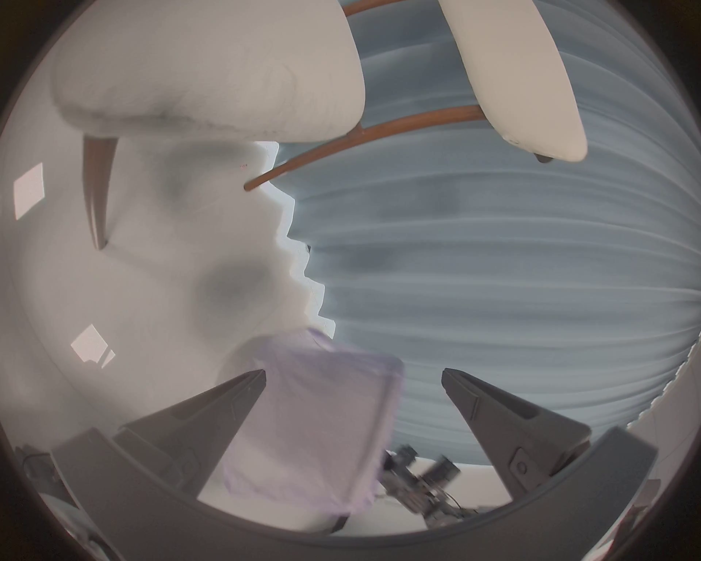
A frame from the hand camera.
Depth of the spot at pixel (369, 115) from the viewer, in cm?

around 40.4 cm

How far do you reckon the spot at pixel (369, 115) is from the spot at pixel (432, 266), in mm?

around 456 mm

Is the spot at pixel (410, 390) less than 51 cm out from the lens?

no

